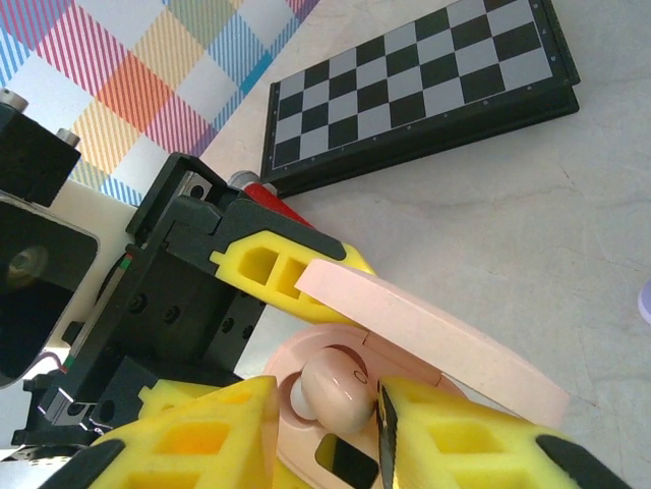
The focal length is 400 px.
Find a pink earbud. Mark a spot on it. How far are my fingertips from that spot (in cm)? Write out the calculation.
Where the fingertips would meet: pixel (327, 396), depth ~ 9.3 cm
Pink earbud: pixel (331, 394), depth ~ 9.3 cm
Ahead = object depth - fingertip depth = 9.3 - 9.3 = 0.0 cm
Right of the fingertips ~ 0.1 cm
Down from the fingertips ~ 0.0 cm
Straight-line distance = sqrt(ahead**2 + right**2 + down**2) = sqrt(0.0**2 + 0.1**2 + 0.0**2) = 0.1 cm
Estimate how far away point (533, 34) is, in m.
0.402
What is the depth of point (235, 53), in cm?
70.5
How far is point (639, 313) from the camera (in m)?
0.302
